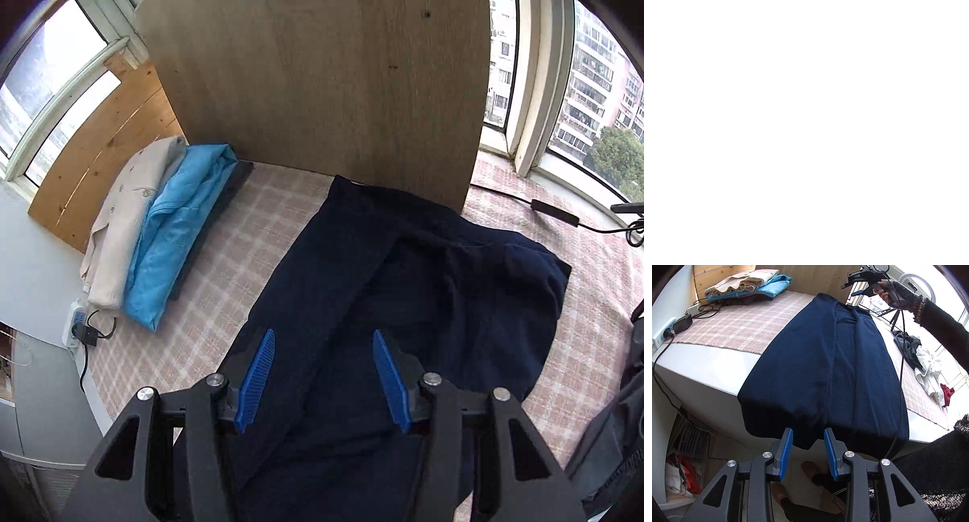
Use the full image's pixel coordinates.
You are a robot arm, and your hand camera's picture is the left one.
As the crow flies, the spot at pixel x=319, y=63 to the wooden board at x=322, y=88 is 1 inch.
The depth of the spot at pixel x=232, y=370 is 3 inches.
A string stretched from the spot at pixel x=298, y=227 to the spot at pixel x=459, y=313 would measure 8 inches.
